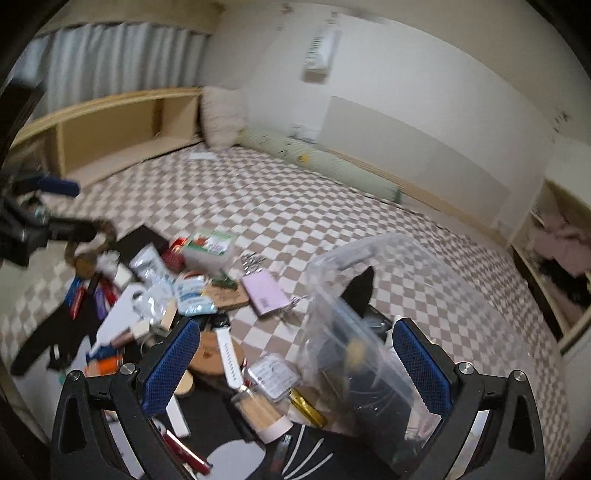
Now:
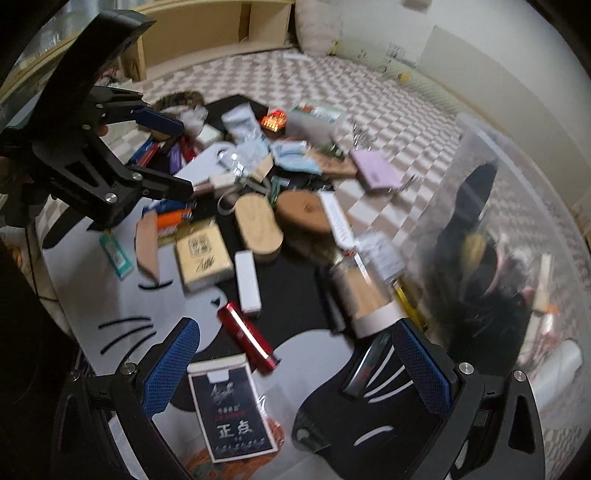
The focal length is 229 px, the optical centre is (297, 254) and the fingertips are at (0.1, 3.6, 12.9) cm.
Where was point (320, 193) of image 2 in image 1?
[217, 332]
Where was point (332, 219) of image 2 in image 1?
[225, 361]
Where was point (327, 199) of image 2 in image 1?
[222, 338]
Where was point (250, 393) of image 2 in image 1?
out of view
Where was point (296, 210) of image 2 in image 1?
[197, 357]
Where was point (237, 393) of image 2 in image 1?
out of view
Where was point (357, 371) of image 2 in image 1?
[271, 465]
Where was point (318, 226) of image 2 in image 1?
[214, 371]
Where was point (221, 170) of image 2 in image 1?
[137, 317]
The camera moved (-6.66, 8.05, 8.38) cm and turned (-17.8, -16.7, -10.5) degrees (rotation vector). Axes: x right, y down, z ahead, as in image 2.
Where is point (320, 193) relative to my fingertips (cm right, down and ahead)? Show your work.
Match in image 1: (217, 332)
Lens distortion: too large to triangulate
Depth ≈ 31.0 cm
Right of the camera ≈ 3.2 cm
Down from the camera ≈ -8.4 cm
From the fingertips = (right, down, depth) - fingertips = (3.2, -8.4, 31.0) - (0.1, 3.6, 12.9) = (3.1, -12.0, 18.1) cm
Would closing now pinch that exact spot? no
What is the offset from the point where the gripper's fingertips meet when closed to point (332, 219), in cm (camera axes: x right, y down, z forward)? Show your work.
Match in image 1: (225, 361)
Lens distortion: too large to triangulate
Depth ≈ 25.5 cm
Right of the camera = (x - centre x) * depth / focal length = (332 - 297) * 25.5 / 229 = 3.9 cm
Down from the camera = (y - centre y) * depth / focal length = (219 - 254) * 25.5 / 229 = -3.9 cm
From the fingertips = (right, down, depth) - fingertips = (3.9, -3.9, 25.5) - (0.1, 3.6, 12.9) = (3.8, -7.5, 12.6) cm
Would closing now pinch that exact spot? no
